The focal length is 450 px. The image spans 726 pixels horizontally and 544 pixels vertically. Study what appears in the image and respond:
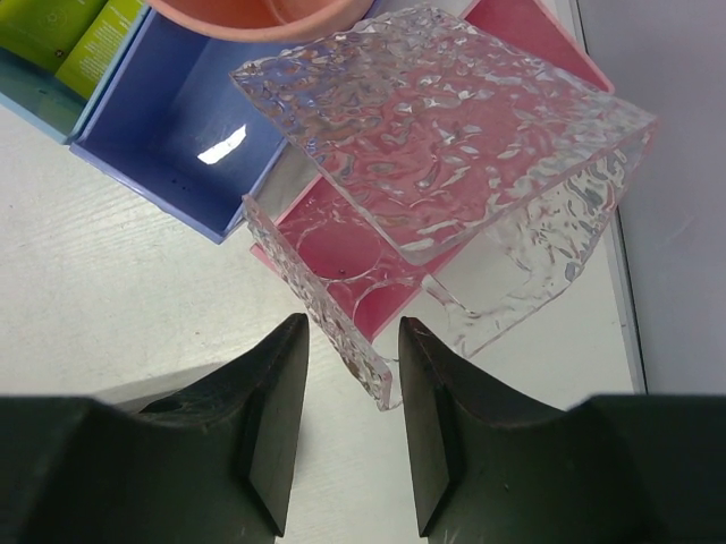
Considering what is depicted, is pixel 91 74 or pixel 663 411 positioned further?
pixel 91 74

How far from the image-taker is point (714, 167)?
241 mm

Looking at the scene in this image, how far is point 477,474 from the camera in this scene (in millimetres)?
56

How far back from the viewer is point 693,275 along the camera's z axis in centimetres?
28.3

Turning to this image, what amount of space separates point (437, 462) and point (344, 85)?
0.366 feet

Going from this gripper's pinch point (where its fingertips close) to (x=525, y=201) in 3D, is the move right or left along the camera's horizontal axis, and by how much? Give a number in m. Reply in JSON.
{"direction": "right", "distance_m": 0.044}

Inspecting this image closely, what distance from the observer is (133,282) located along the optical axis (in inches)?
11.01

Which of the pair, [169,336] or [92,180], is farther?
[169,336]

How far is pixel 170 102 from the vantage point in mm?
247

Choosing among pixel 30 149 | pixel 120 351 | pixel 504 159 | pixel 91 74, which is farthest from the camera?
pixel 120 351

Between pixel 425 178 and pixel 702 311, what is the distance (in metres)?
0.272

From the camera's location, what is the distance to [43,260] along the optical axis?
0.273 metres

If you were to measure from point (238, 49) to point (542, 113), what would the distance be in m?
0.189

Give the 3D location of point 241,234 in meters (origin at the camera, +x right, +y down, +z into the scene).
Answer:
(-0.074, -0.023, 0.277)

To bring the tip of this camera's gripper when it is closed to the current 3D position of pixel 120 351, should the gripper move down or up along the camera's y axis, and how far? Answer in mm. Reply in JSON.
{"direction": "down", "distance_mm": 34}

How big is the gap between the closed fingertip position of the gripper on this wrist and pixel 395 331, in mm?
152

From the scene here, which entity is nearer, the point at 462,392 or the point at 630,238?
the point at 462,392

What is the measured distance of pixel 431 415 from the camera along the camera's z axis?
83 millimetres

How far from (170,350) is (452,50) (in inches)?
9.68

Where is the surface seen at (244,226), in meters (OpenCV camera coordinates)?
(-0.072, -0.027, 0.276)

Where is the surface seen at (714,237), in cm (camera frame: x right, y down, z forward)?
(20.6, -1.9, 25.7)

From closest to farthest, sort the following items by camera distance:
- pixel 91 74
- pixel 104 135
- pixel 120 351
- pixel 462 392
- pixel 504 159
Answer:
pixel 462 392
pixel 504 159
pixel 104 135
pixel 91 74
pixel 120 351

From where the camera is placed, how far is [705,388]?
0.306m

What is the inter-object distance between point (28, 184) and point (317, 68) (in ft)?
0.716

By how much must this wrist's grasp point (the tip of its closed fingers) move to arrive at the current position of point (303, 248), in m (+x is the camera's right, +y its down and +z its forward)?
(-0.024, -0.029, 0.059)

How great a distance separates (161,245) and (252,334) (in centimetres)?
8.0

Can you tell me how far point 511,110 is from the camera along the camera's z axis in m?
0.128
